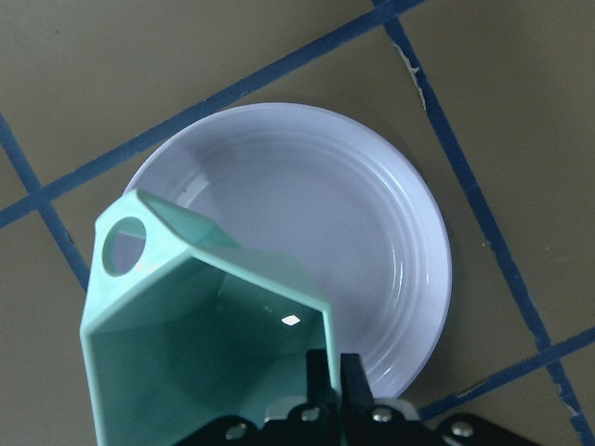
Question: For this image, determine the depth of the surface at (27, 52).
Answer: 261 millimeters

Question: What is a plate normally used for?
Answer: Serving or holding food

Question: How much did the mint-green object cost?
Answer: Can't tell from the photo

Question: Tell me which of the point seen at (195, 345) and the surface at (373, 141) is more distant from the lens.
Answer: the surface at (373, 141)

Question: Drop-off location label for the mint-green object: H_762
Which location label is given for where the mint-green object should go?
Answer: The mint-green object should go to the location labelled H_762.

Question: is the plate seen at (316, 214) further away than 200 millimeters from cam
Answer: yes

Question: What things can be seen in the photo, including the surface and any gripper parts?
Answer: Mint-green container, round pale plate, tiled surface, black gripper

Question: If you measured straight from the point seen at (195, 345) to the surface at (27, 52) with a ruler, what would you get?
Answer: 210 millimeters

